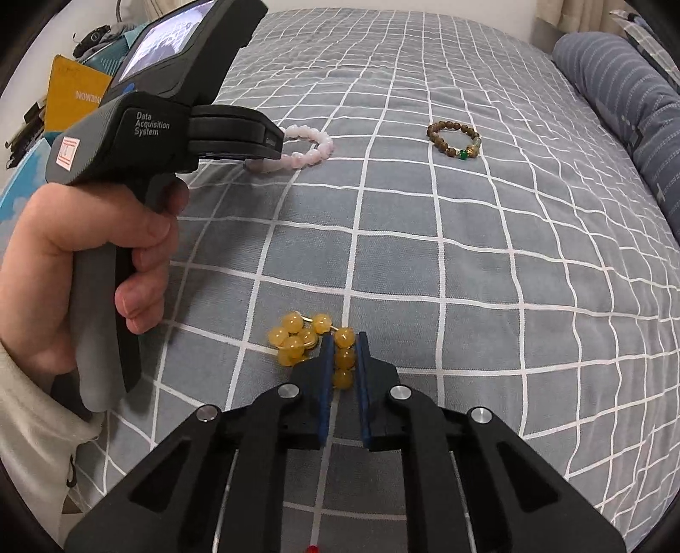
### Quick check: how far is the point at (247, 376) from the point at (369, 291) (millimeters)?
75 millimeters.

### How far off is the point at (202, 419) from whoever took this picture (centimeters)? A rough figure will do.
6 centimeters.

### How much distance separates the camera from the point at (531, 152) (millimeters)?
205 millimeters.

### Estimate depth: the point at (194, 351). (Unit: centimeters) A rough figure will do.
12 centimeters.

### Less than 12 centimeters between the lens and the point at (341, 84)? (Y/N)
N.

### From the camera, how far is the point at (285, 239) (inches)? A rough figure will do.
6 inches.

